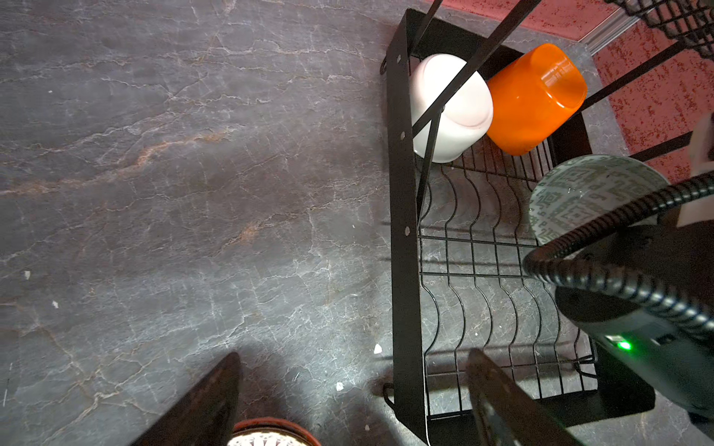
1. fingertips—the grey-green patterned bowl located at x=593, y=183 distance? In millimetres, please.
~357 millimetres
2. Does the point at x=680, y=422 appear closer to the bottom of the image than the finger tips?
yes
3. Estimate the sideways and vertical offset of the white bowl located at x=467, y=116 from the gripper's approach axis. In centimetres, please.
right 12.4 centimetres / up 6.1 centimetres
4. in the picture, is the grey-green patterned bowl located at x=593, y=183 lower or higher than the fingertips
higher
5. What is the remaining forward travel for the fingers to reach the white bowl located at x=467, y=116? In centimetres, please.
~22.2 centimetres
